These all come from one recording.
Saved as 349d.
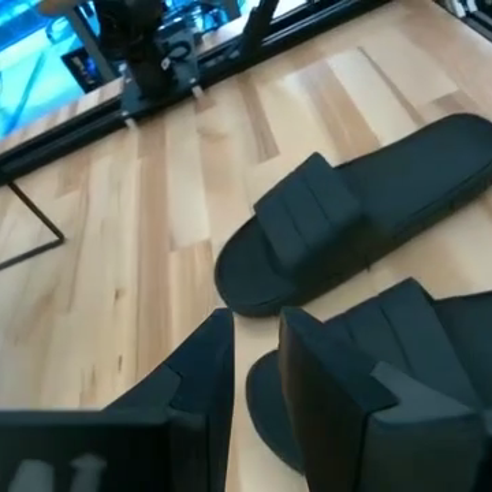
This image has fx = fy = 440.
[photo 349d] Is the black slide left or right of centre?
Right.
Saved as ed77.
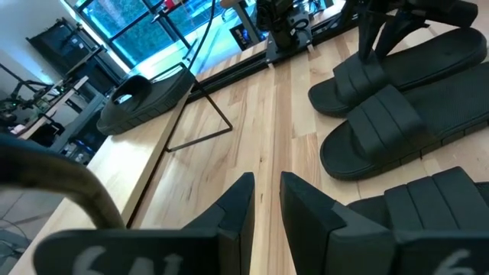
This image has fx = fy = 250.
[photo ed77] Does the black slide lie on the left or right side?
Right.
